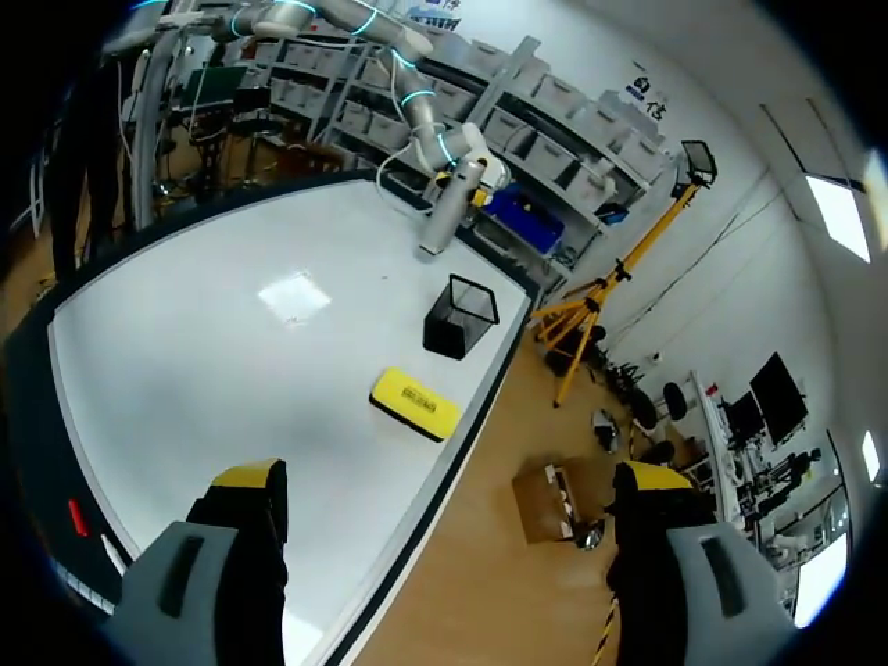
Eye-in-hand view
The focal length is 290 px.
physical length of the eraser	11 cm
